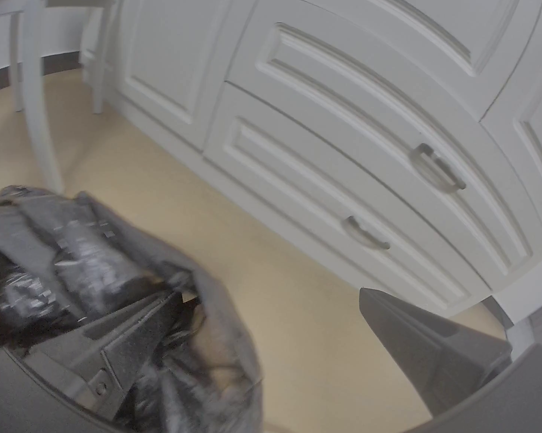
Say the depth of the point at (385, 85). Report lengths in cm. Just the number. 21.9
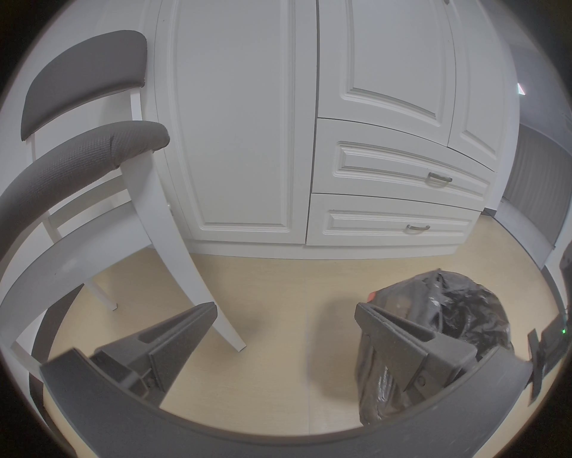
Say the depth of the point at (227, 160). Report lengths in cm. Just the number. 35.1
